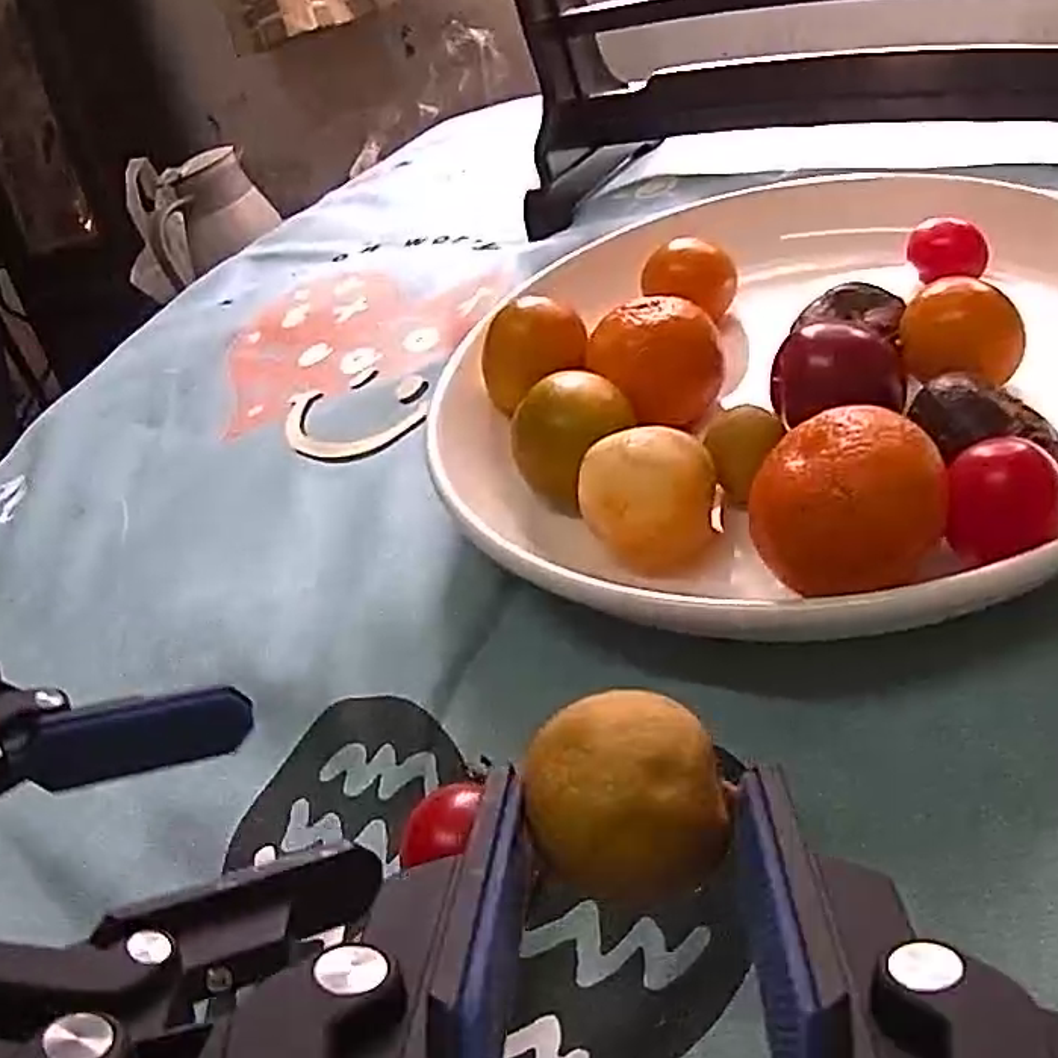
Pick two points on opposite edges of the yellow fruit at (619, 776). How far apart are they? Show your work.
Real size ≈ 2.8 cm
Opposite edges: (599, 693), (650, 899)
Apparent size = sqrt((650 - 599)^2 + (899 - 693)^2) = 212 px
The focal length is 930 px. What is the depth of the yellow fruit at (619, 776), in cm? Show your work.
Distance from the camera = focal length * real size / apparent size = 930 * 2.8 / 212 = 12.3 cm
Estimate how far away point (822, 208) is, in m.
0.370
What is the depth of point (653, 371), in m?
0.283
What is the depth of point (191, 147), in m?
1.444
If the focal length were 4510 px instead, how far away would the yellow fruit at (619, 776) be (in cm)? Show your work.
Distance from the camera = focal length * real size / apparent size = 4510 * 2.8 / 212 = 59.6 cm
